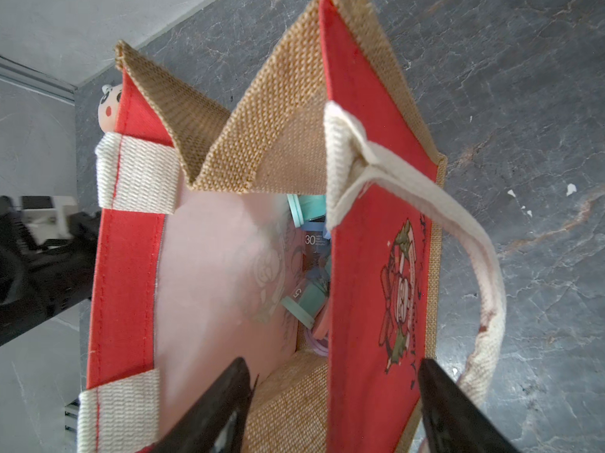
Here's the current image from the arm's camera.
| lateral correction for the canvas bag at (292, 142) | Left. |
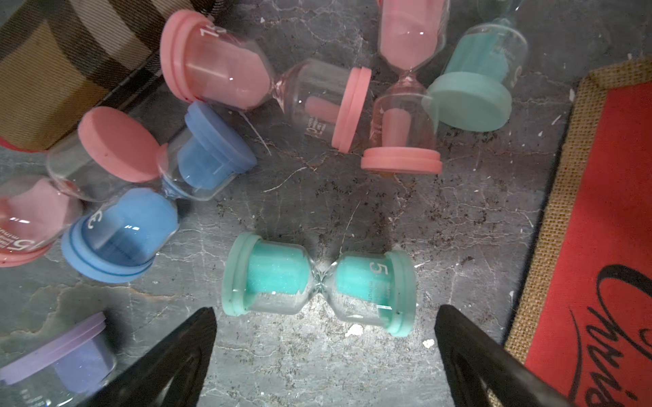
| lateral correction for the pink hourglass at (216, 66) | Left. |
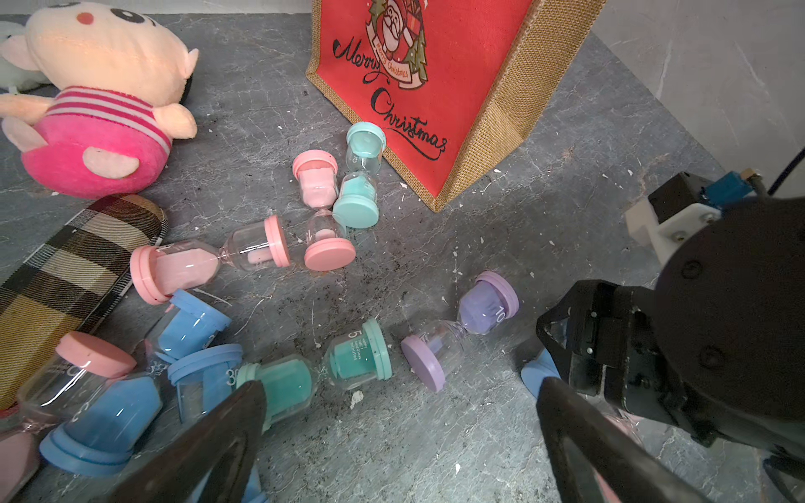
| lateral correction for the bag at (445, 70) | Right. |
